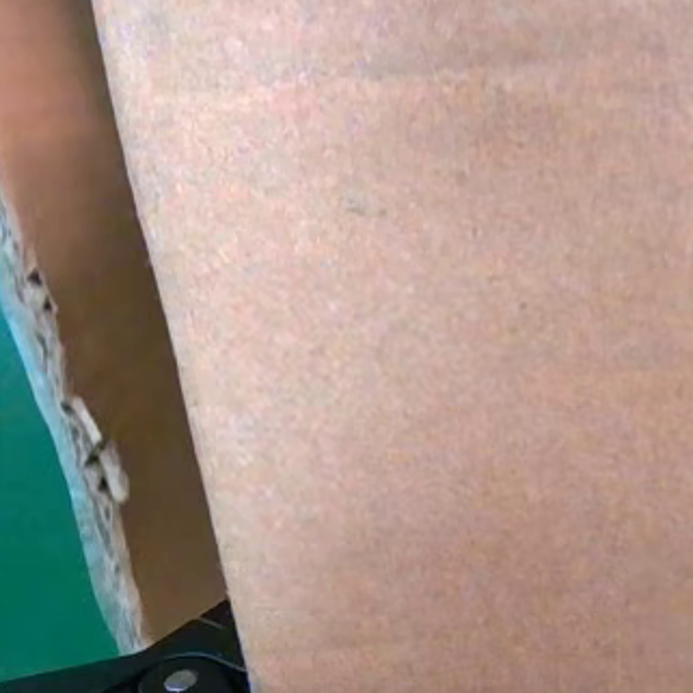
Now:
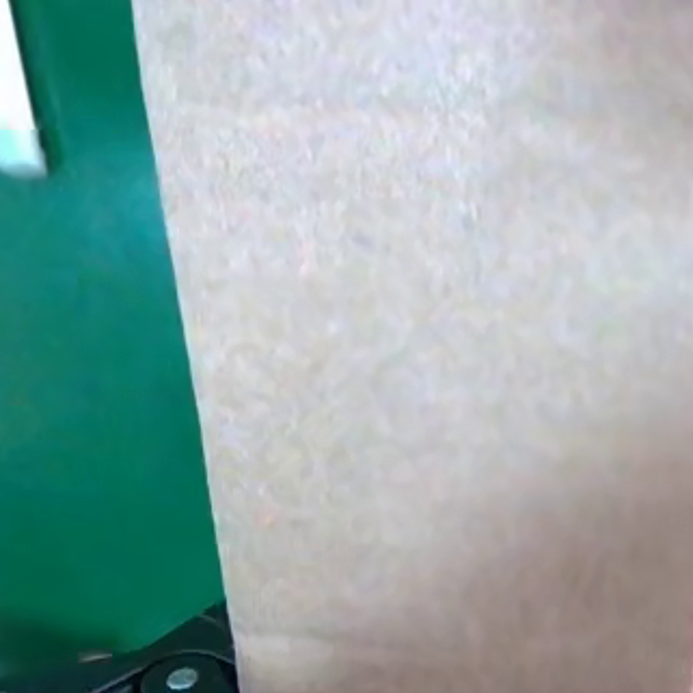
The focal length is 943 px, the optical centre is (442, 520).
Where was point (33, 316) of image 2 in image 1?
out of view
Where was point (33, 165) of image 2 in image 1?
out of view
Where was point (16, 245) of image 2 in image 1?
out of view
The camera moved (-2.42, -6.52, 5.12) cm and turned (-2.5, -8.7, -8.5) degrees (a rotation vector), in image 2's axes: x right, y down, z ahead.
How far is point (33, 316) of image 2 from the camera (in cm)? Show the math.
Match in image 1: out of view, so can't triangulate
Estimated depth: about 86.5 cm
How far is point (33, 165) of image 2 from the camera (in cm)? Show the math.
Match in image 1: out of view, so can't triangulate
Estimated depth: about 75.6 cm
